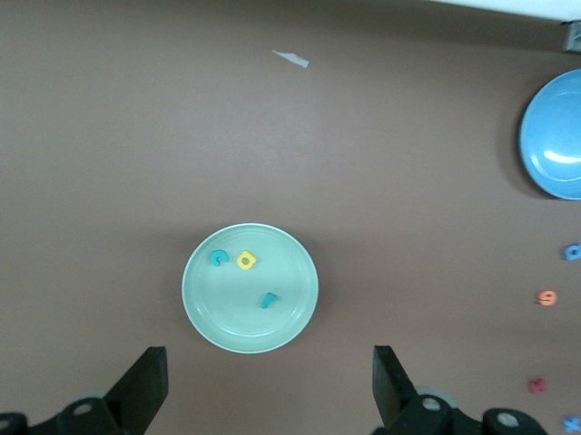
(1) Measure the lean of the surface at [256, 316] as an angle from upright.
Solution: 88 degrees
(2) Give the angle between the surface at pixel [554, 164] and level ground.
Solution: 2 degrees
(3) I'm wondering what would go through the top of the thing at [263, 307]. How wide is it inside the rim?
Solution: 18.6 cm
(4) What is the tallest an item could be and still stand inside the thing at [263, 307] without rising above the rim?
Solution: 2.2 cm
